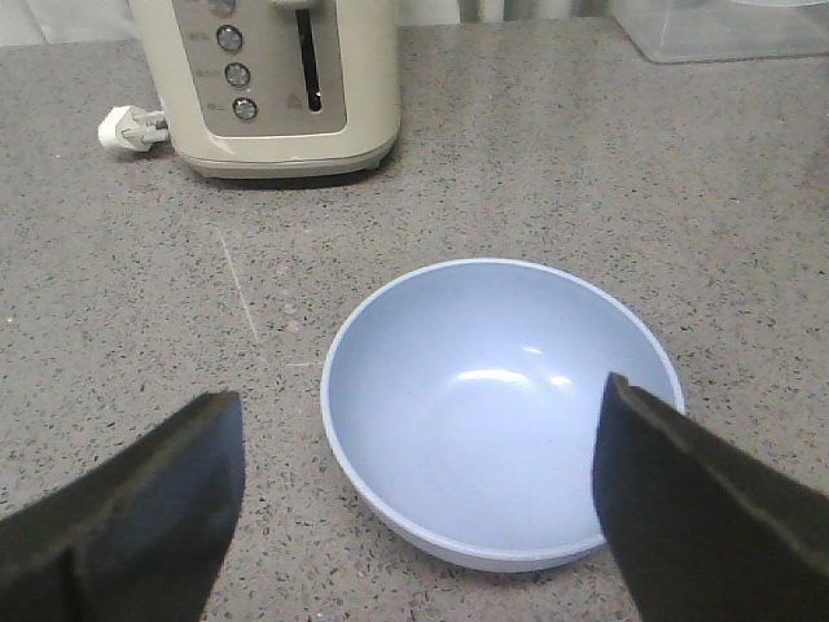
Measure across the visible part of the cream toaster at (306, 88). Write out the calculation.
True size ≈ 14.2 cm
Edge pixels: (157, 88), (398, 88)
Apparent size = 398 - 157 = 241 px
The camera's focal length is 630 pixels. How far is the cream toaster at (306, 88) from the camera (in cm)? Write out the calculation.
Distance from the camera = focal length · true size / apparent size = 630 · 14.2 / 241 = 37.1 cm
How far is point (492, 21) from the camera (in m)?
0.61
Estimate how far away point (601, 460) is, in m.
0.11
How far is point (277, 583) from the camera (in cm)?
24.3
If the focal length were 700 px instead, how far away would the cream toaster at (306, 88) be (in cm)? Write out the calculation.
Distance from the camera = focal length · true size / apparent size = 700 · 14.2 / 241 = 41.2 cm
